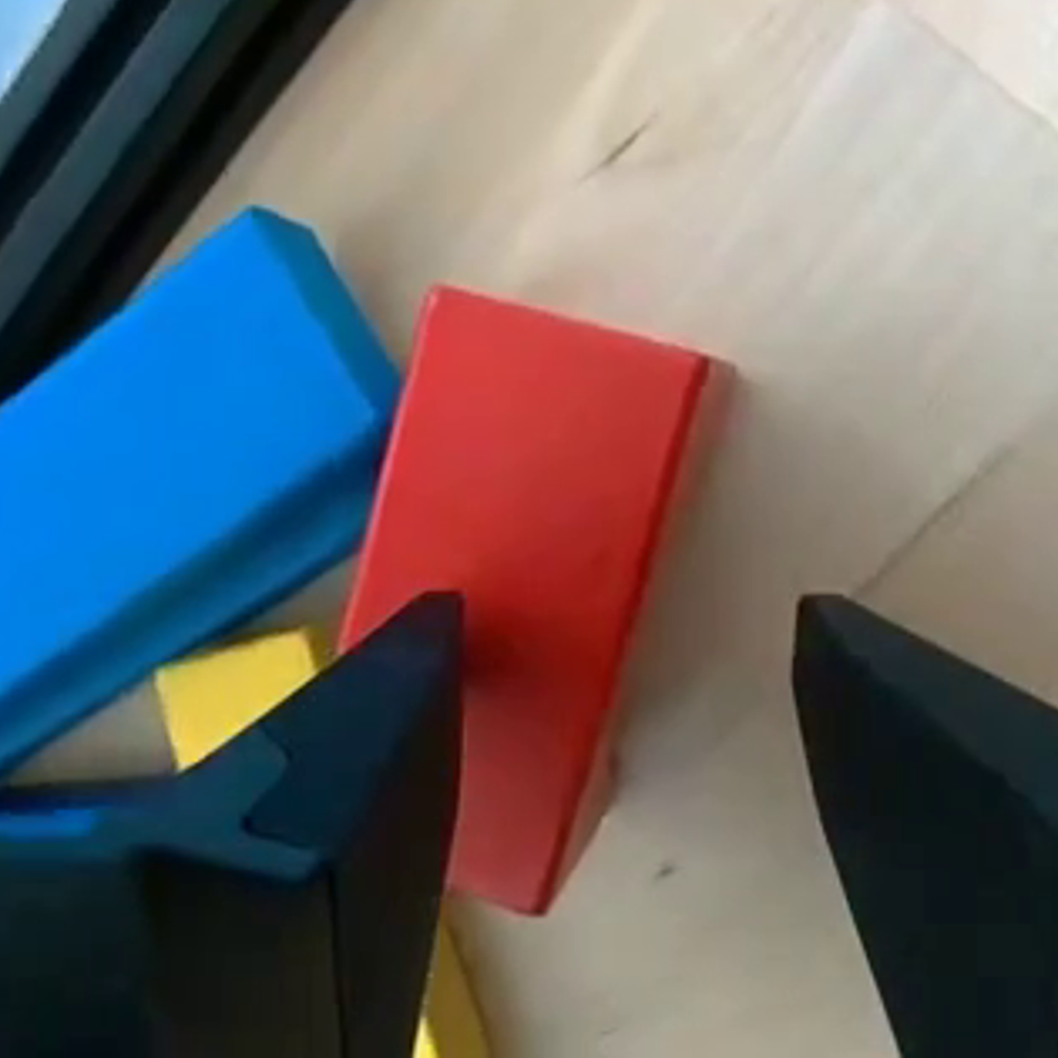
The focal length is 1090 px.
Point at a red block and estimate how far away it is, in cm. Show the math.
Location: (549, 408)
Edges: (361, 568), (628, 635)
Apparent size = sqrt((628 - 361)^2 + (635 - 568)^2) = 275 px
True size ≈ 2.9 cm
Distance = focal length * true size / apparent size = 1090 * 2.9 / 275 = 11.5 cm
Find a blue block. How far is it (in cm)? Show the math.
Location: (152, 492)
Edges: (3, 407), (176, 654)
Apparent size = sqrt((176 - 3)^2 + (654 - 407)^2) = 302 px
True size ≈ 3.7 cm
Distance = focal length * true size / apparent size = 1090 * 3.7 / 302 = 13.4 cm
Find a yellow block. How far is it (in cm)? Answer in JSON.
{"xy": [219, 686], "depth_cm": 13.8}
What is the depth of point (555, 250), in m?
0.14
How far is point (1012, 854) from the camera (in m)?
0.07
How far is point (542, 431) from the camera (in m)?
0.11
